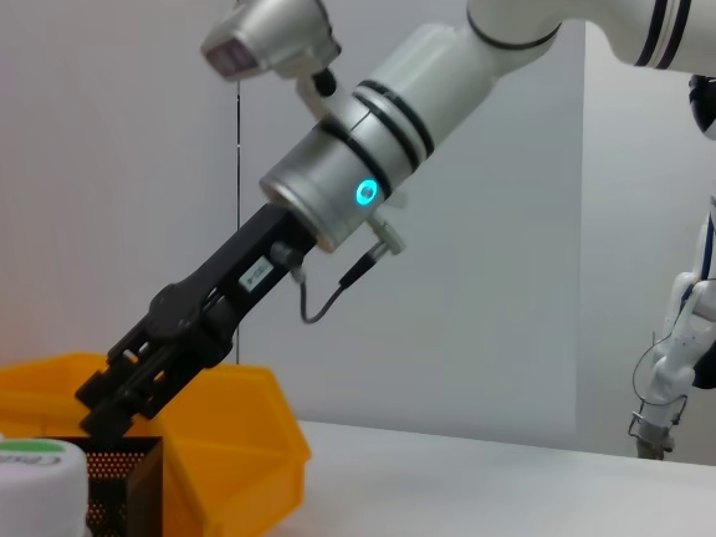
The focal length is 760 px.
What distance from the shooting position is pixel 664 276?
7.625 ft

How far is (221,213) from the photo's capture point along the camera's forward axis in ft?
2.899

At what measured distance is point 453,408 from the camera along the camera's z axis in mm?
860

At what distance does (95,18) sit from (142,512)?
0.463m

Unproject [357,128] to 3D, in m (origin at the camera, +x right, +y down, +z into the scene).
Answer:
(0.000, -0.086, 0.463)

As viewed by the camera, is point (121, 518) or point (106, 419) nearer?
point (121, 518)

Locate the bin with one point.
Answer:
(240,451)

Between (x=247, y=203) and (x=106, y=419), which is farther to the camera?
(x=247, y=203)

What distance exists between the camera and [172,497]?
0.427 meters

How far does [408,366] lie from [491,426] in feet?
0.374

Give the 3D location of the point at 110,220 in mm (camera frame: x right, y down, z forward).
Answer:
(-227, -44, 696)

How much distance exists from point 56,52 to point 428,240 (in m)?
0.426

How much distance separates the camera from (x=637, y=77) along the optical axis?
232.0 cm

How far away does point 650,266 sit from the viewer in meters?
2.332

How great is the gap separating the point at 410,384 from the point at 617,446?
1749 mm

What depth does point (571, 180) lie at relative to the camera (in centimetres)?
81.3

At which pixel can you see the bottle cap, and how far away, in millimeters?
[21, 464], 148 millimeters

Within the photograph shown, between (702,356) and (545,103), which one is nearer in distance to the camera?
(545,103)

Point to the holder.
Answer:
[122, 502]

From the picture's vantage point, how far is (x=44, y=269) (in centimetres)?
62.1
